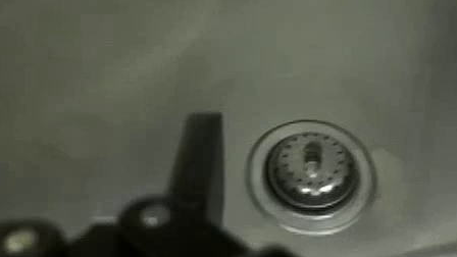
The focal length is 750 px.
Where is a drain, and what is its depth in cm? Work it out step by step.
Position in the image: (310, 168)
Edges: (250, 176), (373, 176)
Size in the image = 373 - 250 = 123 px
Real size ≈ 11.2 cm
Depth = focal length * real size / size in the image = 750 * 11.2 / 123 = 68.3 cm
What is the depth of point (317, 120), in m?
0.655
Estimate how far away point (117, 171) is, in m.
0.687
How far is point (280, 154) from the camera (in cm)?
67.7
